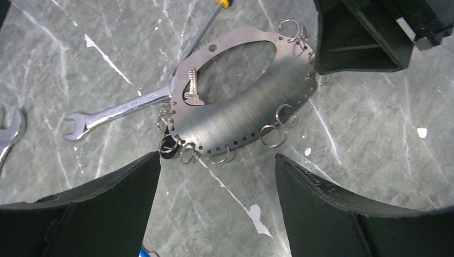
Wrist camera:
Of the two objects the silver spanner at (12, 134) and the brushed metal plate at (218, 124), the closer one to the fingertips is the brushed metal plate.
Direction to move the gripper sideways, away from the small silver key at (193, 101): right.
